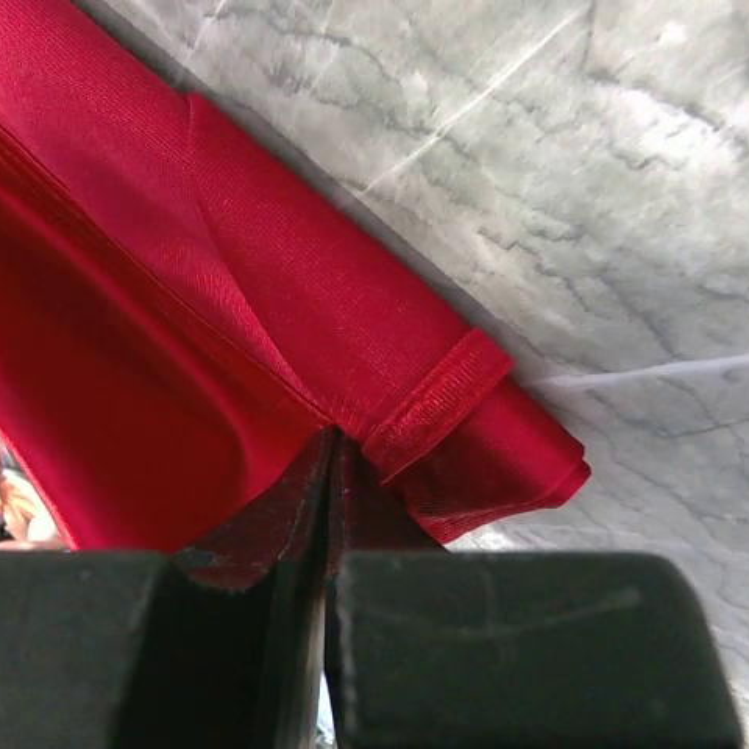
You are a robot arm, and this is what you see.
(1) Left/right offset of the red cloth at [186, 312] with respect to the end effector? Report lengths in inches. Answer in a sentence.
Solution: Compared with the fingertips, the red cloth at [186, 312] sits off to the side by 1.2 in to the left.
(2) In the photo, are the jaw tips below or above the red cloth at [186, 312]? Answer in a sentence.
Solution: The jaw tips appear below the red cloth at [186, 312] in the photo.
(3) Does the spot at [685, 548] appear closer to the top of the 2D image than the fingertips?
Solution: No.
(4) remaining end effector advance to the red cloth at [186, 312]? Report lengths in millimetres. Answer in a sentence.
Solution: Along the gripper's pointing direction, the red cloth at [186, 312] lies ahead of the fingertips by 13 mm.
